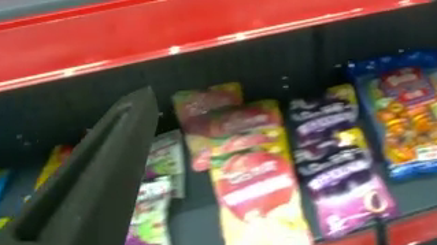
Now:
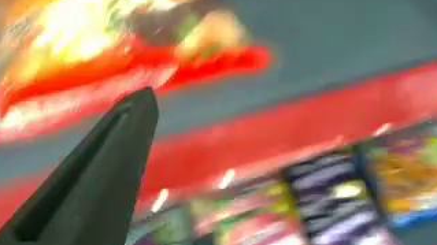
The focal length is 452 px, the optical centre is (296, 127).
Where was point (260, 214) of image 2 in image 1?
[254, 153]
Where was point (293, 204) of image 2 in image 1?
[289, 147]
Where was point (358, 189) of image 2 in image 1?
[355, 137]
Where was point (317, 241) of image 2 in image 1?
[308, 183]
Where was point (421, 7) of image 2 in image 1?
out of view
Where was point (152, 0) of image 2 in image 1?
out of view
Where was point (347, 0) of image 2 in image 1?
out of view
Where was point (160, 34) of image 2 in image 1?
out of view
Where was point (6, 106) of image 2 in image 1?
out of view
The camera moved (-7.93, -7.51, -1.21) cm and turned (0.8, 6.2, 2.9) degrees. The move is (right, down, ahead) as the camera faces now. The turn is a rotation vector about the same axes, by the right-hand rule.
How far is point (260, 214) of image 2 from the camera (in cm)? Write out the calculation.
Match in image 1: (254, 153)
Lens distortion: small
Without the rotation = (254, 153) rotated by (-0.8, -6.2, -2.9) degrees = (205, 163)
Parallax in x = 205 - 260 = -55 px
Pixels from centre = 205 - 296 = -91 px
Depth = (focal length × move right - pixels from centre × move ahead) / parallax = (452 × (-7.93) - (-91) × (-1.21)) / (-55) = (-3584.36 - 110.11) / (-55) = -3694.47 / (-55) = 67.2 cm
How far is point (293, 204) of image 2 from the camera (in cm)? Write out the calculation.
Match in image 1: (289, 147)
Lens distortion: small
Without the rotation = (289, 147) rotated by (-0.8, -6.2, -2.9) degrees = (241, 155)
Parallax in x = 241 - 293 = -52 px
Pixels from centre = 241 - 296 = -55 px
Depth = (focal length × move right - pixels from centre × move ahead) / parallax = (452 × (-7.93) - (-55) × (-1.21)) / (-52) = (-3584.36 - 66.55) / (-52) = -3650.91 / (-52) = 70.2 cm
